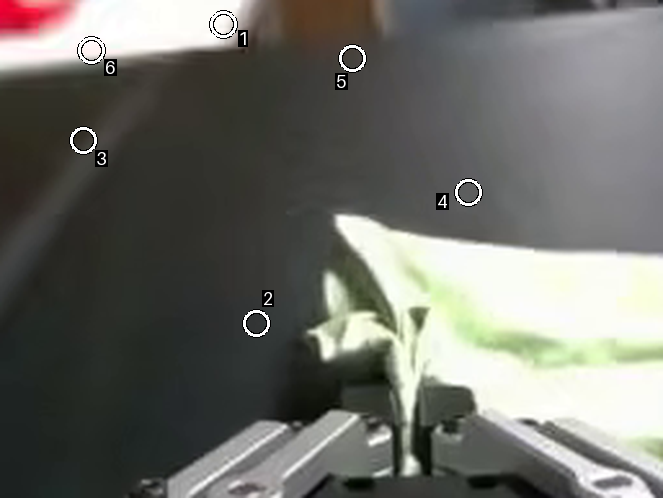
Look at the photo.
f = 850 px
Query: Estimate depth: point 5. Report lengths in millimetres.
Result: 581
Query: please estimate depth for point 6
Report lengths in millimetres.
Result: 691
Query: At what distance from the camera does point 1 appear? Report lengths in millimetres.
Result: 742
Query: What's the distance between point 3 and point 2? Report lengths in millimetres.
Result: 240
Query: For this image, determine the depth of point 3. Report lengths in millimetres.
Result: 517
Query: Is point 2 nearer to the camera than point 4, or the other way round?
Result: point 2
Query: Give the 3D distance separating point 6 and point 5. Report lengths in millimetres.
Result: 238
